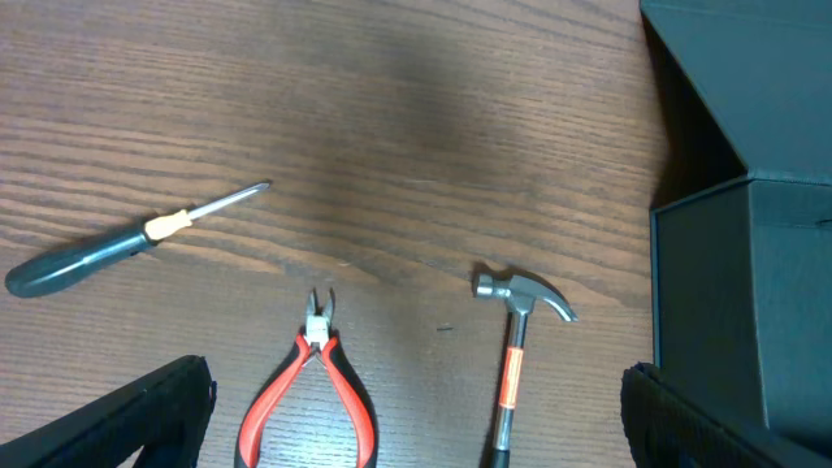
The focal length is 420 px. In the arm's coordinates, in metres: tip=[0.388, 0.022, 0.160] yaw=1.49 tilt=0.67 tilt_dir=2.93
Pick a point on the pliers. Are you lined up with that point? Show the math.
Pliers: at (316, 339)
Going straight down, the gripper lands at: (387, 345)
Gap right in the image ≈ -0.041 m
Gap up in the image ≈ 0.004 m
Image right, in the arm's axes = (cos(yaw), sin(yaw)) = (cos(1.49), sin(1.49)) = (0.081, 0.997)
Image up, in the arm's axes = (-sin(yaw), cos(yaw)) = (-0.997, 0.081)
Move = gap right × image right + gap up × image up = -0.041 × (0.081, 0.997) + 0.004 × (-0.997, 0.081) = (-0.007, -0.041) m
Target = tip + move = (0.388, 0.022) + (-0.007, -0.041) = (0.381, -0.019) m
Distance to move = √((-0.007)² + (-0.041)²) = 0.042 m
Lined up (within 0.02 m)? 0.042 ≥ 0.02, so no
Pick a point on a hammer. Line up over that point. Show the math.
Hammer: at (518, 290)
Going straight down, the gripper lands at: (387, 345)
Gap right in the image ≈ 0.080 m
Gap up in the image ≈ 0.035 m
Image right, in the arm's axes = (cos(yaw), sin(yaw)) = (cos(1.49), sin(1.49)) = (0.081, 0.997)
Image up, in the arm's axes = (-sin(yaw), cos(yaw)) = (-0.997, 0.081)
Move = gap right × image right + gap up × image up = 0.080 × (0.081, 0.997) + 0.035 × (-0.997, 0.081) = (-0.028, 0.083) m
Target = tip + move = (0.388, 0.022) + (-0.028, 0.083) = (0.360, 0.105) m
Distance to move = √((-0.028)² + 0.083²) = 0.088 m
Lined up to begin with (within 0.02 m)? 0.088 ≥ 0.02, so no
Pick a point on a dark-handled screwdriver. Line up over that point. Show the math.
Dark-handled screwdriver: at (61, 267)
Going straight down, the gripper lands at: (387, 345)
Gap right in the image ≈ -0.183 m
Gap up in the image ≈ 0.042 m
Image right, in the arm's axes = (cos(yaw), sin(yaw)) = (cos(1.49), sin(1.49)) = (0.081, 0.997)
Image up, in the arm's axes = (-sin(yaw), cos(yaw)) = (-0.997, 0.081)
Move = gap right × image right + gap up × image up = -0.183 × (0.081, 0.997) + 0.042 × (-0.997, 0.081) = (-0.057, -0.179) m
Target = tip + move = (0.388, 0.022) + (-0.057, -0.179) = (0.331, -0.157) m
Distance to move = √((-0.057)² + (-0.179)²) = 0.188 m
Lined up to begin with (within 0.02 m)? 0.188 ≥ 0.02, so no
